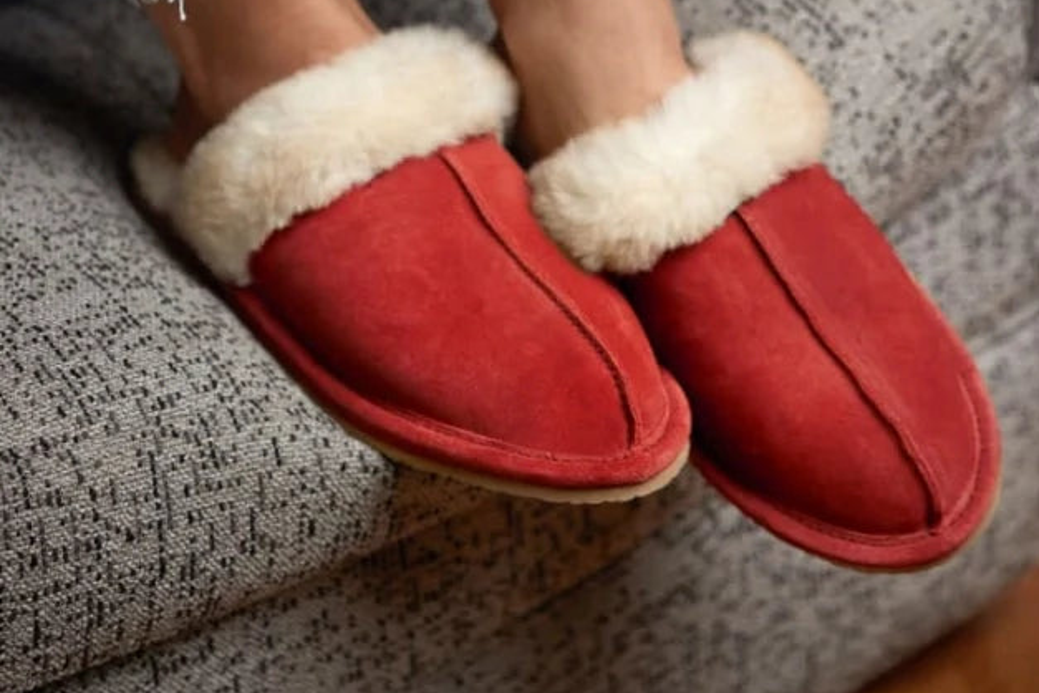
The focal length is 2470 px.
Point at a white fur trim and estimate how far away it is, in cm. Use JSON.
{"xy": [323, 138], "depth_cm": 88.0}
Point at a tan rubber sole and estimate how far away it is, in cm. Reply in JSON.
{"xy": [519, 486], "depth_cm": 85.4}
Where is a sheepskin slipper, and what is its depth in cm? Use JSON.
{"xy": [420, 276], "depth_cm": 87.0}
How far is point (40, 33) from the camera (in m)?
1.068
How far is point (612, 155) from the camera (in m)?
0.893
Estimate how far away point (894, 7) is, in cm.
103.4
